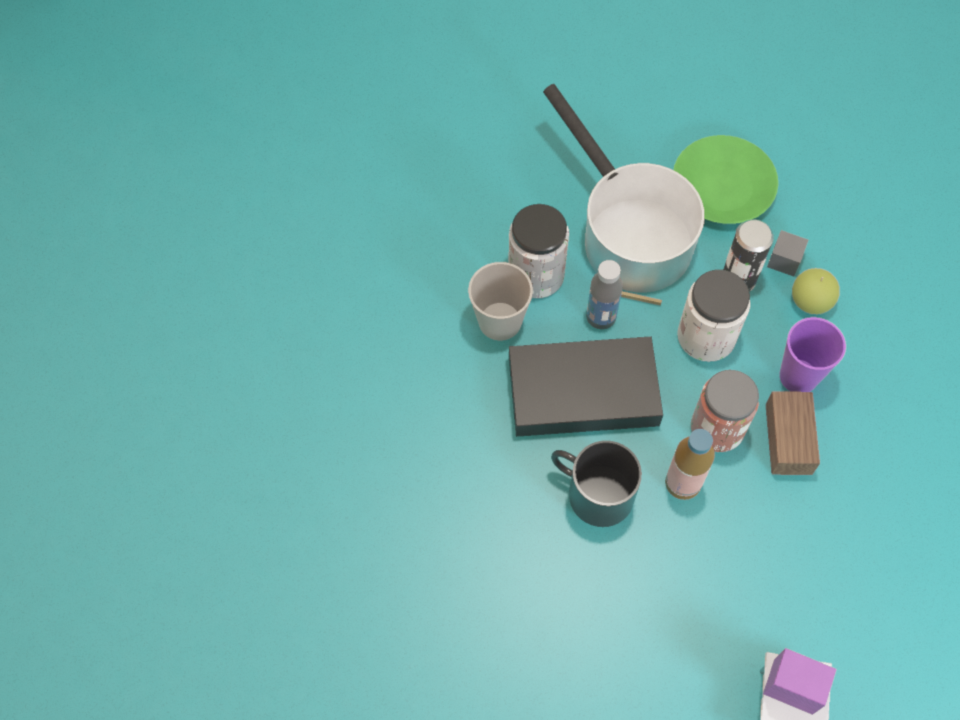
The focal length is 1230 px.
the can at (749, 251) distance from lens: 5.7 feet.
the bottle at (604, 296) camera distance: 5.7 feet.
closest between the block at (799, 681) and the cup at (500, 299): The block.
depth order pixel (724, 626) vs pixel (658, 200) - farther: Pixel (658, 200).
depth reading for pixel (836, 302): 5.9 feet.
